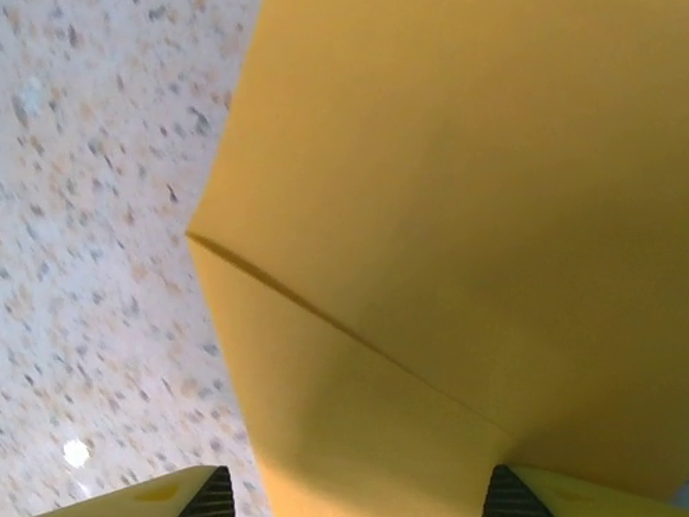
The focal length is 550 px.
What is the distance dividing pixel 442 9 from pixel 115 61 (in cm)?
6.6

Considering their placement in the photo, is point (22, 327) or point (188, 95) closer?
point (188, 95)

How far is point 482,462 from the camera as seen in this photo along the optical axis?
90mm

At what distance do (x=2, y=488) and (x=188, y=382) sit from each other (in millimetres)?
78

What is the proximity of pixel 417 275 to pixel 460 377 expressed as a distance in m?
0.019

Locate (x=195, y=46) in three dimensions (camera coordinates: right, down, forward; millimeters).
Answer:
(-28, -39, 103)

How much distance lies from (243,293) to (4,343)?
7.5 cm

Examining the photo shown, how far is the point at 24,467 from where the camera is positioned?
14.1cm

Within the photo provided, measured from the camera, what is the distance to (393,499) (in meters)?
0.098

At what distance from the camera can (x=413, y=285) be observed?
91 mm

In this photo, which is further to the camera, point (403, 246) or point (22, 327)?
point (22, 327)

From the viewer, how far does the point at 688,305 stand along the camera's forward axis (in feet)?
0.247

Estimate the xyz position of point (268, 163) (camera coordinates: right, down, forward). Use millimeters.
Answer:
(-14, -17, 100)

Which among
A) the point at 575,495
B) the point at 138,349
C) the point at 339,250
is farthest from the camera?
the point at 138,349

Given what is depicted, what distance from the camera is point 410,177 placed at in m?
0.089

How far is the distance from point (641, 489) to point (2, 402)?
0.486 ft

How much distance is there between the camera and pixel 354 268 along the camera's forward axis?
0.095 metres

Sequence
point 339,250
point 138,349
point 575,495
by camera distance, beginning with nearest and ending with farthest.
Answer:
point 575,495 < point 339,250 < point 138,349

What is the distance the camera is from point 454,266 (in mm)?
88

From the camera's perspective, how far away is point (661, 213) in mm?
75

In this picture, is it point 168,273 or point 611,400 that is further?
point 168,273

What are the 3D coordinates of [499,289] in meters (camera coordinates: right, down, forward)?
(0.025, 0.005, 0.086)

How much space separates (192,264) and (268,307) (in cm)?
1.9
